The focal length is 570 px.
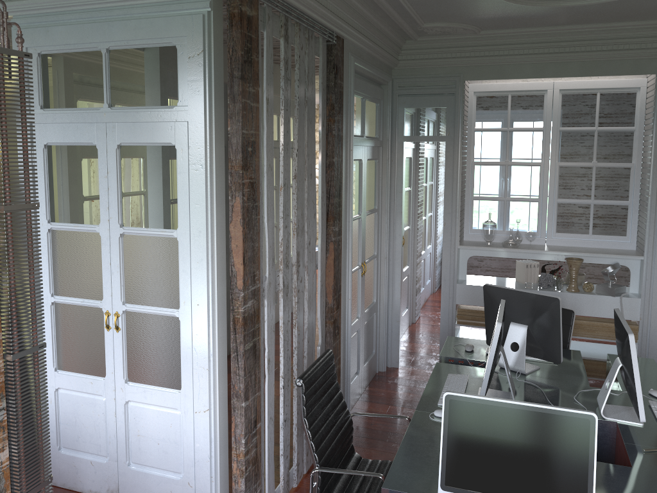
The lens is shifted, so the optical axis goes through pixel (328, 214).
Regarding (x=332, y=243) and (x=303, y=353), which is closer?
(x=303, y=353)

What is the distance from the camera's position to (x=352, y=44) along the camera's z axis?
3.97 m

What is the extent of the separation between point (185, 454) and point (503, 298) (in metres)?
2.05

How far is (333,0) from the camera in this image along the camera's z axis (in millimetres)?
3273

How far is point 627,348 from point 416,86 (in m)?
3.09

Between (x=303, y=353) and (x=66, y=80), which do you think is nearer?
(x=66, y=80)

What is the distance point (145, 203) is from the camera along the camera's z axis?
3.05 m

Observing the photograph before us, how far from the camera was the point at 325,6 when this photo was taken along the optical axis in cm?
323

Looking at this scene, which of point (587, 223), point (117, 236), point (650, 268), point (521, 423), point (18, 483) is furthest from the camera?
point (587, 223)

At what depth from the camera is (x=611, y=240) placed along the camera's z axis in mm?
5008

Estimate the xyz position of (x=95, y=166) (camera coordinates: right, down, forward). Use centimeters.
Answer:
(-128, -27, 313)

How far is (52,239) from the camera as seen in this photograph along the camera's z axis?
329 cm

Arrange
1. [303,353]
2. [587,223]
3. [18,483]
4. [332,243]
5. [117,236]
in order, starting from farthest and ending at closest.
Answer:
[587,223] > [332,243] > [303,353] > [117,236] > [18,483]

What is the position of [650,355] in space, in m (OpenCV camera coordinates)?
(2.65, 1.16, 4.67)

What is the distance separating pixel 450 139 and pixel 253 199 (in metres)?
2.85

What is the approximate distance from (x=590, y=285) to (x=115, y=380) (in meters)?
3.81

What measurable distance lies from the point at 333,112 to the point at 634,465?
2.49 metres

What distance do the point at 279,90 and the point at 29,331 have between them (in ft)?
16.7

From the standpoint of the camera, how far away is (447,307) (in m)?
5.19

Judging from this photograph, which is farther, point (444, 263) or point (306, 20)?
point (444, 263)

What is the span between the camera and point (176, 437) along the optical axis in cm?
313

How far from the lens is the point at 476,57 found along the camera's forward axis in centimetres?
482

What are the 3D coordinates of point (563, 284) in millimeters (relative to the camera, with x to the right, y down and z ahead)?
(2127, 633, 5139)
